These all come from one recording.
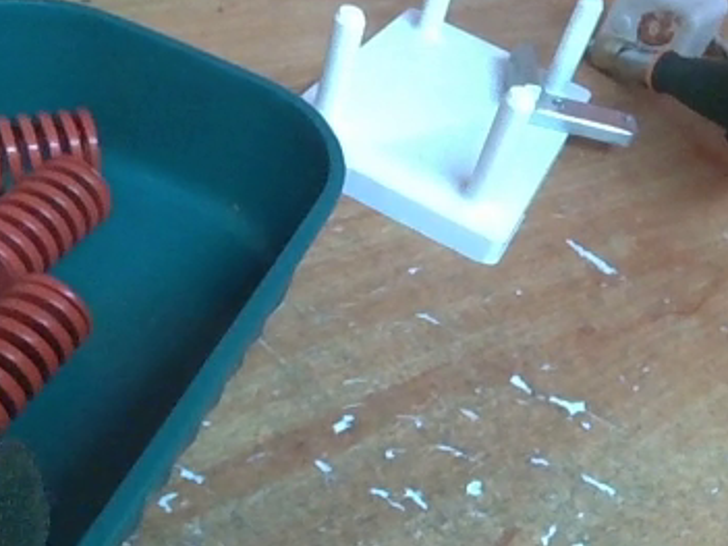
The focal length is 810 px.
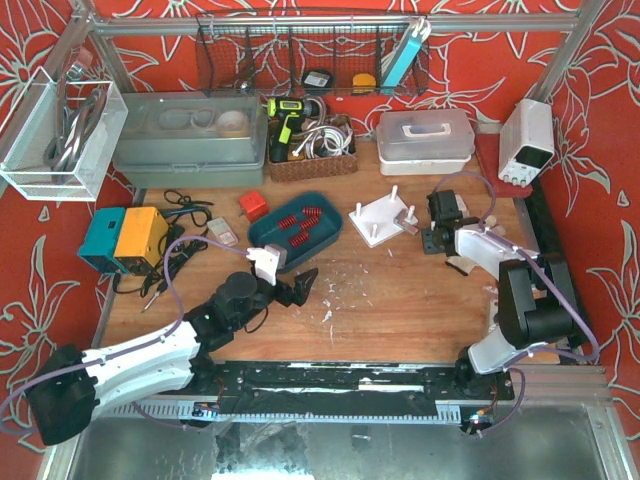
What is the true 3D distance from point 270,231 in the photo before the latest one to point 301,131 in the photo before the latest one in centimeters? 4.7 cm
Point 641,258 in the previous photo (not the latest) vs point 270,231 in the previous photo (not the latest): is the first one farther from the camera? Yes
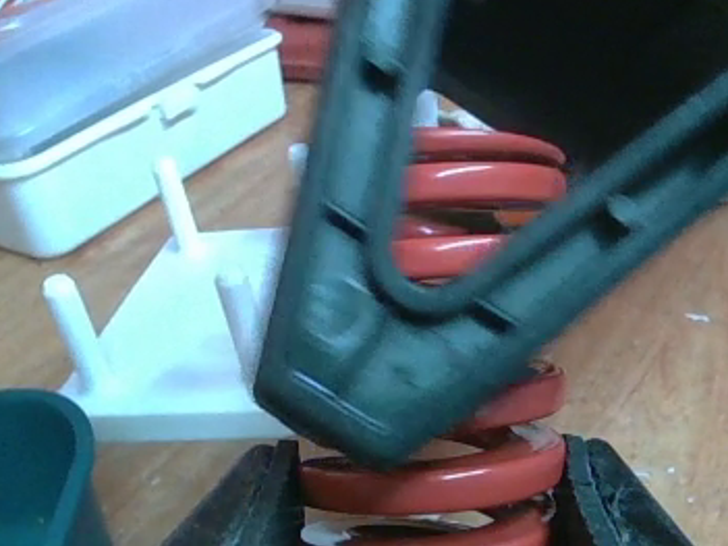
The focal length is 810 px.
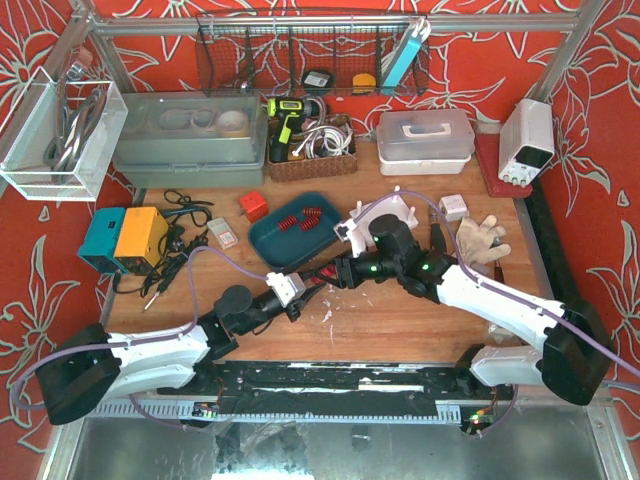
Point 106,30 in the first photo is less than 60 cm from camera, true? Yes
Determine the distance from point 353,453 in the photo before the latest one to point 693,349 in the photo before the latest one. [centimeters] 32.7 cm
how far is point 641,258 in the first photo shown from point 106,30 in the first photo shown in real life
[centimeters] 25.9 cm
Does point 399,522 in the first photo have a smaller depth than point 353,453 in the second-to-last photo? No
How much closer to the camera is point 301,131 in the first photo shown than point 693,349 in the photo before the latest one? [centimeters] 6.3 cm
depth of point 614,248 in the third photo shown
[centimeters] 7.1 cm
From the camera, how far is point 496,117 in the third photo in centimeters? 12.8 cm
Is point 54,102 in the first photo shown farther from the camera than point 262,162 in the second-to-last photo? No
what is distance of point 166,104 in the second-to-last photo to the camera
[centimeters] 57.2 cm
